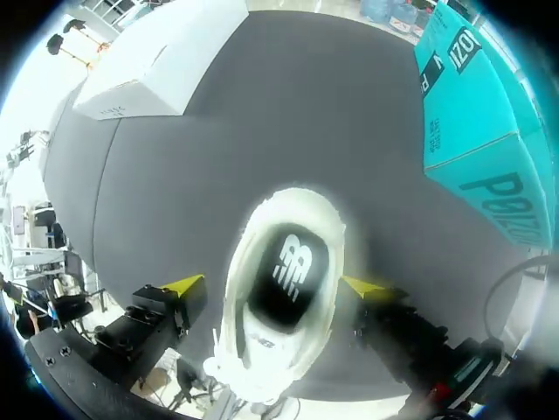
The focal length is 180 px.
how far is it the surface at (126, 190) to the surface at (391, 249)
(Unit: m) approximately 0.409 m
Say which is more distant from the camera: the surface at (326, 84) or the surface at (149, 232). the surface at (149, 232)
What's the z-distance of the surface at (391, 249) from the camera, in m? approximately 0.182 m
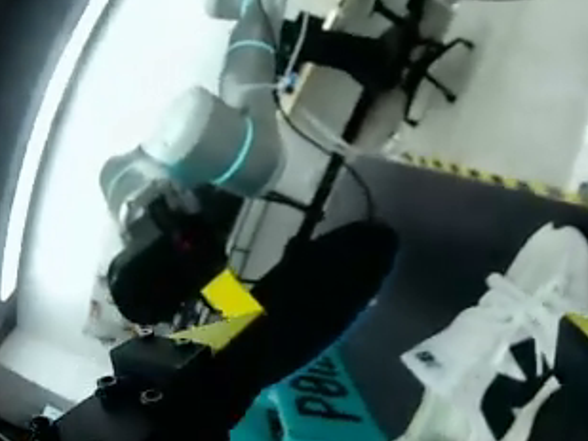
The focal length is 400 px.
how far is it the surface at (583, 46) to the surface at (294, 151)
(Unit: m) approximately 2.430 m
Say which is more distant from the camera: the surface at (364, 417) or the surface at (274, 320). the surface at (364, 417)
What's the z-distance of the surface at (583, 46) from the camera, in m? approximately 1.230 m
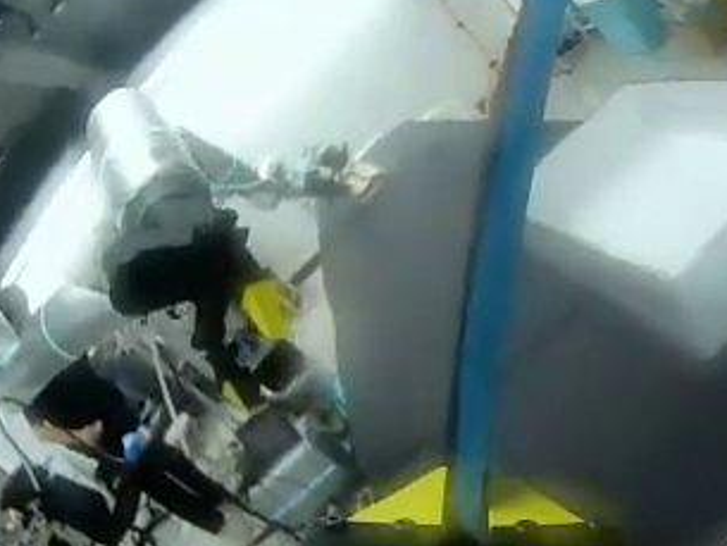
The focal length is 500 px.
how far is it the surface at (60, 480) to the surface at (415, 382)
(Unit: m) approximately 3.526 m
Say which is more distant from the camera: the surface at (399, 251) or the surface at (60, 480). the surface at (60, 480)
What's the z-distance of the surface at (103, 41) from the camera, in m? approximately 3.821 m
